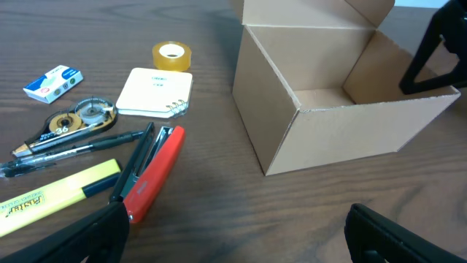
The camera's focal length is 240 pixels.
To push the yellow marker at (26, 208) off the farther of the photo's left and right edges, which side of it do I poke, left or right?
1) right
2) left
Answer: 2)
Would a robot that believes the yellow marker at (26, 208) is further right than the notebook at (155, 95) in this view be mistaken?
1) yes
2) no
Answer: 1)
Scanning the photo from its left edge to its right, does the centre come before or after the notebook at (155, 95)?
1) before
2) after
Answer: 2)
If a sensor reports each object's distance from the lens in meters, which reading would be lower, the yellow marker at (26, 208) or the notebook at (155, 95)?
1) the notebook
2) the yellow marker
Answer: 2)
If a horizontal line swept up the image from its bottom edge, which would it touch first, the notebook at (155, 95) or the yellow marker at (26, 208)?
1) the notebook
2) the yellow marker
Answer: 2)
